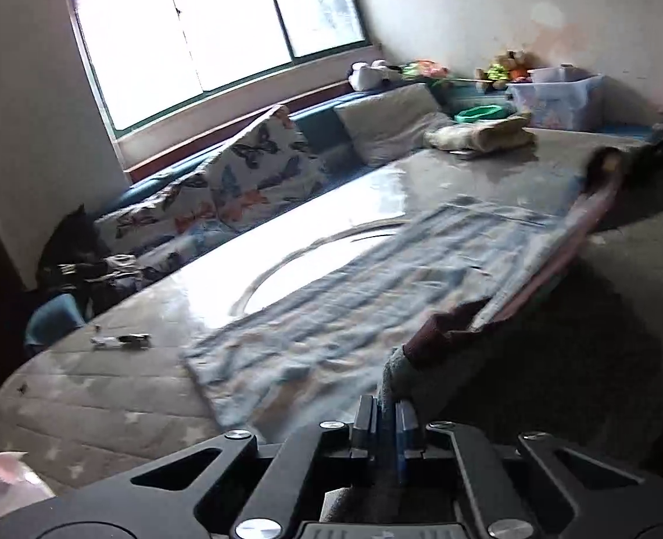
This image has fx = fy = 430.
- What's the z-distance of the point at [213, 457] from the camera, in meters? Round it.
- It's 0.09 m away.
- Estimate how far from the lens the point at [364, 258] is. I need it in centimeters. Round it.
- The camera is 53 cm from the point at [364, 258].
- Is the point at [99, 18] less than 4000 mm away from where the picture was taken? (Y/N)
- Y.
